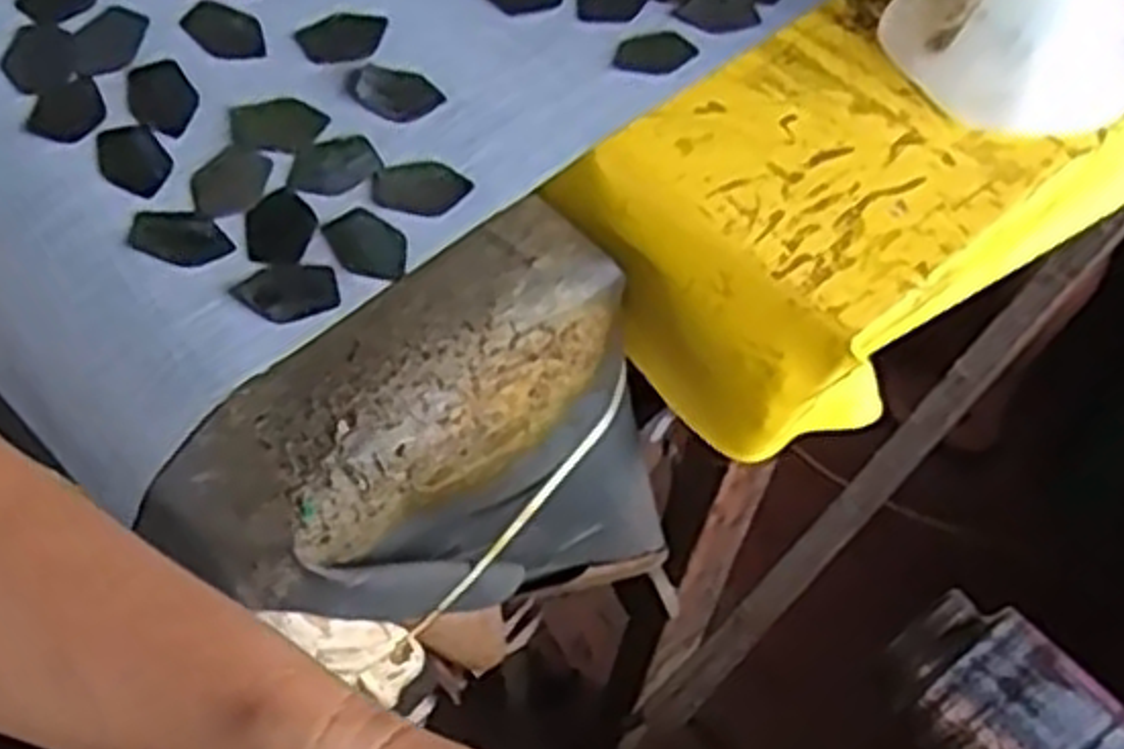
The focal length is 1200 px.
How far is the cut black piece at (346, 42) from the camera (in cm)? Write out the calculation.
Edges: (294, 36), (387, 26)
Actual size ≈ 5.7 cm
Apparent size = √((387 − 294)² + (36 − 26)²) = 94 px
Distance from the camera = focal length × actual size / apparent size = 1200 × 5.7 / 94 = 72.8 cm
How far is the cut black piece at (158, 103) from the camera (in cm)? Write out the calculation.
Edges: (171, 60), (171, 138)
Actual size ≈ 4.6 cm
Apparent size = 138 − 60 = 78 px
Distance from the camera = focal length × actual size / apparent size = 1200 × 4.6 / 78 = 70.8 cm
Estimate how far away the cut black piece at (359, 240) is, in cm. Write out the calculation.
Edges: (323, 237), (405, 237)
Actual size ≈ 4.5 cm
Apparent size = 405 − 323 = 82 px
Distance from the camera = focal length × actual size / apparent size = 1200 × 4.5 / 82 = 65.9 cm
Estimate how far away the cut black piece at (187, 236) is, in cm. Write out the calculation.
Edges: (135, 216), (231, 253)
Actual size ≈ 5.6 cm
Apparent size = √((231 − 135)² + (253 − 216)²) = 103 px
Distance from the camera = focal length × actual size / apparent size = 1200 × 5.6 / 103 = 65.2 cm
